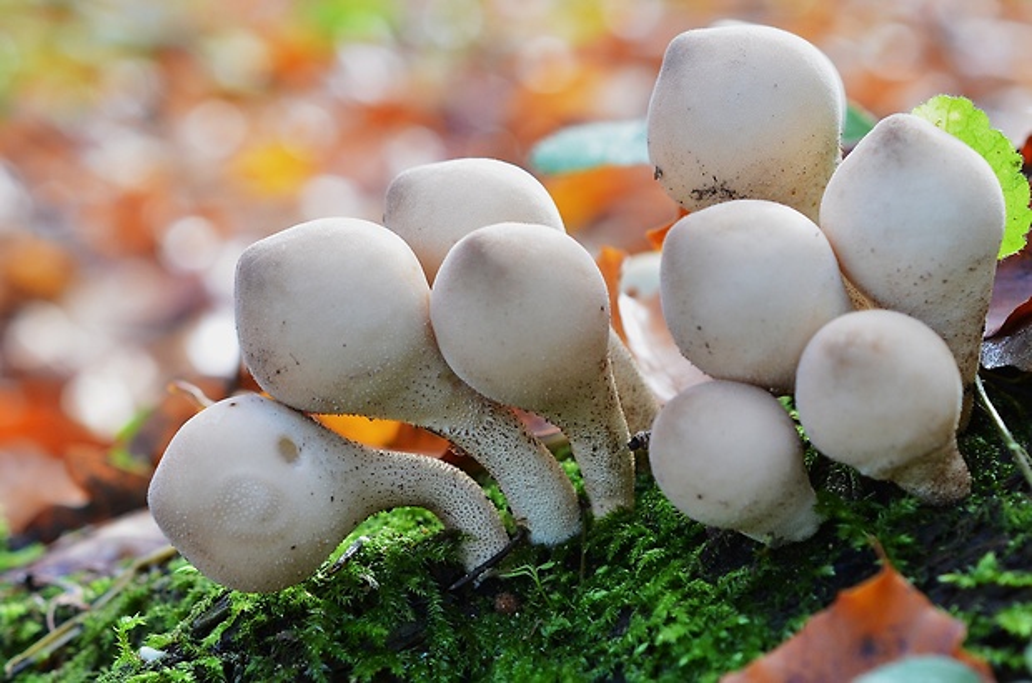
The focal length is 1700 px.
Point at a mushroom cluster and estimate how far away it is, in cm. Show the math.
Location: (555, 350)
Endpoints: (162, 463), (1001, 224)
Apparent size = √((1001 − 162)² + (463 − 224)²) = 872 px
Real size ≈ 11.7 cm
Depth = focal length × real size ÷ apparent size = 1700 × 11.7 ÷ 872 = 22.8 cm
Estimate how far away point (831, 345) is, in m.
0.21
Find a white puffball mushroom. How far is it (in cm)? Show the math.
Location: (295, 493)
Endpoints: (152, 487), (495, 510)
Apparent size = √((495 − 152)² + (510 − 487)²) = 344 px
Real size ≈ 4.7 cm
Depth = focal length × real size ÷ apparent size = 1700 × 4.7 ÷ 344 = 23.2 cm
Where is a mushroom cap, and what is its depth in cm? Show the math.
Location: (917, 227)
Endpoints: (878, 124), (974, 373)
Apparent size = √((974 − 878)² + (373 − 124)²) = 267 px
Real size ≈ 3.5 cm
Depth = focal length × real size ÷ apparent size = 1700 × 3.5 ÷ 267 = 22.3 cm
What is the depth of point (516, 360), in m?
0.22
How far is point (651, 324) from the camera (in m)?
0.33
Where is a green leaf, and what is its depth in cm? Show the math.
Location: (992, 154)
Endpoints: (947, 95), (1027, 232)
Apparent size = √((1027 − 947)² + (232 − 95)²) = 159 px
Real size ≈ 2.3 cm
Depth = focal length × real size ÷ apparent size = 1700 × 2.3 ÷ 159 = 24.6 cm
